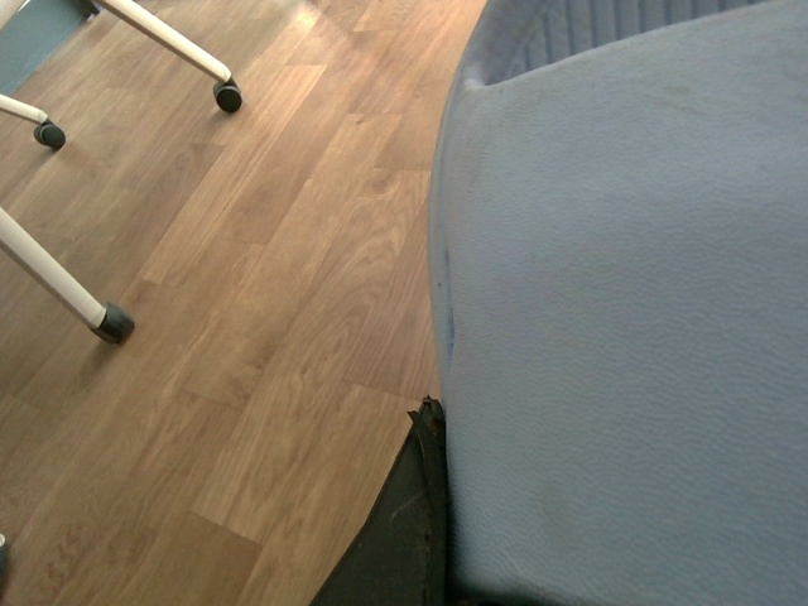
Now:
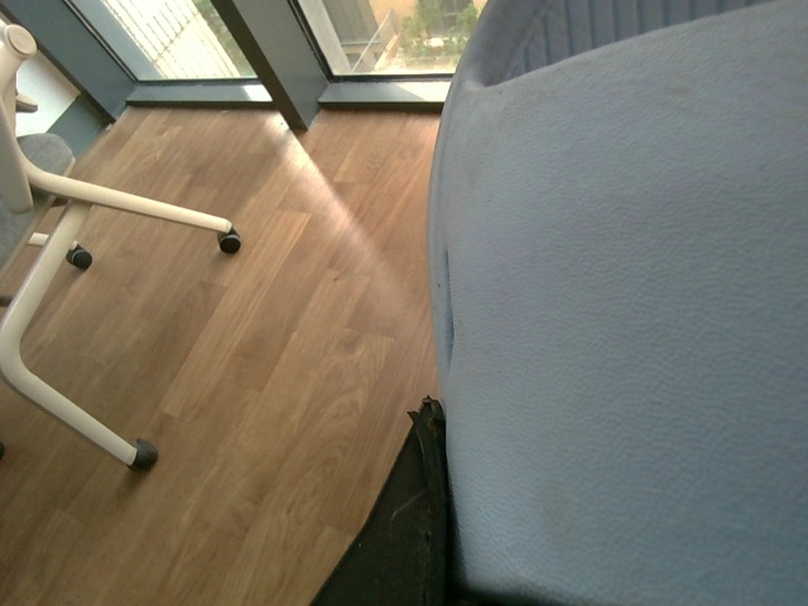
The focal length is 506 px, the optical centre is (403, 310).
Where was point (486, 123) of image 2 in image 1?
on the gripper
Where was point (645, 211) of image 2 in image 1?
moved
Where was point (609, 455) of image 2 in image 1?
moved
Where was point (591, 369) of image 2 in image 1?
moved
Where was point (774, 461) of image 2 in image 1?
on the gripper
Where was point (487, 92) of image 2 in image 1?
on the gripper
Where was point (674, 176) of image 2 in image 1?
moved
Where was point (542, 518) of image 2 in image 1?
on the gripper
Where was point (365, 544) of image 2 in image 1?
on the gripper
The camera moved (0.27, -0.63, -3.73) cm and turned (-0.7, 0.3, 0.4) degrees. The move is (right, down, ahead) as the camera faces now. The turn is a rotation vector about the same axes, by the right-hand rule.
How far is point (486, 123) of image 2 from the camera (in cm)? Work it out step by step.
Match in image 1: it moves with the camera, so can't triangulate
Depth: about 8.2 cm
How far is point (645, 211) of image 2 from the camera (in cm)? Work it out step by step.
Match in image 1: it moved, so can't triangulate
Depth: about 6.3 cm
